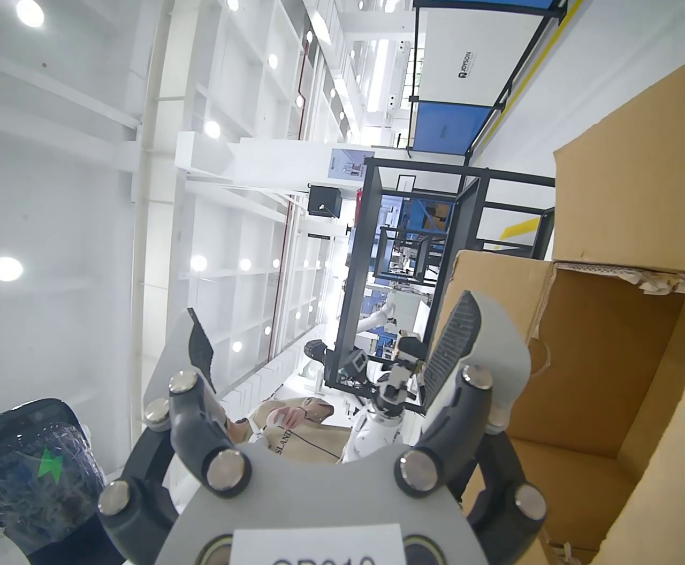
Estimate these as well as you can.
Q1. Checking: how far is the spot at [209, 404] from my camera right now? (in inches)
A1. ~3.1 inches

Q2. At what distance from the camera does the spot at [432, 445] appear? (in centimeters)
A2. ~6.1 centimeters

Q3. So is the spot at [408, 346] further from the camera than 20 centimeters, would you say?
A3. Yes

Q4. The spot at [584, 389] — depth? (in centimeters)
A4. ~28.9 centimeters

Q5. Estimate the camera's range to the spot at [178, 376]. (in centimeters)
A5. ~7.9 centimeters

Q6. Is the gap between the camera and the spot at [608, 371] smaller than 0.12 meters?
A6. No

